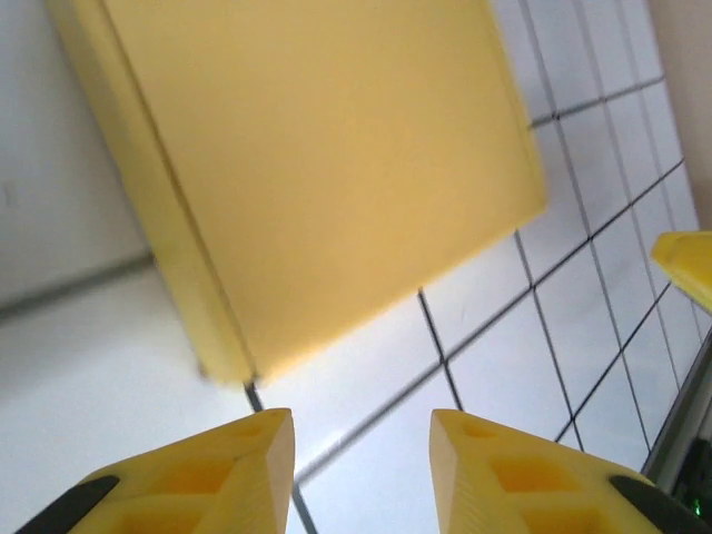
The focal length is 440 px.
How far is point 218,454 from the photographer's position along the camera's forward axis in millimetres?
71

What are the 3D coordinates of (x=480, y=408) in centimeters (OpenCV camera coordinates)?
(7.0, 7.8, 24.5)

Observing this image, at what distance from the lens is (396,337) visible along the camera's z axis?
0.212 metres

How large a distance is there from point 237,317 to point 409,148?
0.102 meters

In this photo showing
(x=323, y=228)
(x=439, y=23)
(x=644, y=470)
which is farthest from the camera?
(x=644, y=470)

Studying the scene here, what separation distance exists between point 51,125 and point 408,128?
12.8cm

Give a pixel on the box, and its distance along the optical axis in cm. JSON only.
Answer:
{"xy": [323, 168], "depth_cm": 15.6}

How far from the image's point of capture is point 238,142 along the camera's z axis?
0.448 feet

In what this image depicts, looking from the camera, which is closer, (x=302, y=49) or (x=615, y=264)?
(x=302, y=49)

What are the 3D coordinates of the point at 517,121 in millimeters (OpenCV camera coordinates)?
(90, -81, 242)

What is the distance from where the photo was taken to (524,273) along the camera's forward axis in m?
0.287

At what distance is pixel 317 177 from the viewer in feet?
0.504

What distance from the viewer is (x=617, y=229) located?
386mm

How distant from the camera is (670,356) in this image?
434mm

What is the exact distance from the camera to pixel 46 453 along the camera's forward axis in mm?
125

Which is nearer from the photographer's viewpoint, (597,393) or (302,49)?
(302,49)

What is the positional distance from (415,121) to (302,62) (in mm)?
57

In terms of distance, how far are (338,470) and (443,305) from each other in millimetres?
99
